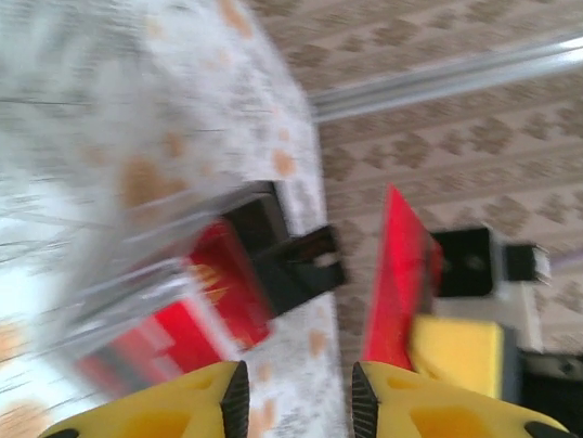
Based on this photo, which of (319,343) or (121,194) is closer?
(121,194)

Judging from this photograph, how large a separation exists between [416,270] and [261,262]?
0.333 feet

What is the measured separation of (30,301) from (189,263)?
0.067m

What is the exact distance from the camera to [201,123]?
346 mm

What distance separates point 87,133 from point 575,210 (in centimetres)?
71.5

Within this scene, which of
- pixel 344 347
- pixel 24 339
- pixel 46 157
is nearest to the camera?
pixel 24 339

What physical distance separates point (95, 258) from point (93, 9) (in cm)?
14.2

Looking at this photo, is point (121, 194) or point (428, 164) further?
point (428, 164)

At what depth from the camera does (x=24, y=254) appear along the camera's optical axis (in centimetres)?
17.6

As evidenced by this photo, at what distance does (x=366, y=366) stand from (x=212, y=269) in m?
0.147

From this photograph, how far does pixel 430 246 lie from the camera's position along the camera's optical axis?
0.185 metres

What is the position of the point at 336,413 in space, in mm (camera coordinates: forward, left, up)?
(613, -66, -286)

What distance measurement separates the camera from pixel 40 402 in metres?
0.173

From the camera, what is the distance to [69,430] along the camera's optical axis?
0.064 meters

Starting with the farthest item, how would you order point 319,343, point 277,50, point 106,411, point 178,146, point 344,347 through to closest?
point 344,347 > point 277,50 > point 319,343 > point 178,146 > point 106,411

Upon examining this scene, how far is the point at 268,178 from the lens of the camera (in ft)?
1.577

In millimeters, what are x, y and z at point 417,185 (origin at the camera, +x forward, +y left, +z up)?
(749, -224, 59)

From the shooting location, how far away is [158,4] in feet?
1.010

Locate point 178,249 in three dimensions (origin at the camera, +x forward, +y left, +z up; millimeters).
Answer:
(199, 53, -15)

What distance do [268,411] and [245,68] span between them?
0.351 metres

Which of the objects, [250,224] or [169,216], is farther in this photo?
[169,216]

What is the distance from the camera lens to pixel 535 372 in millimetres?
199

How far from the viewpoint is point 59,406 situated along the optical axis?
180mm
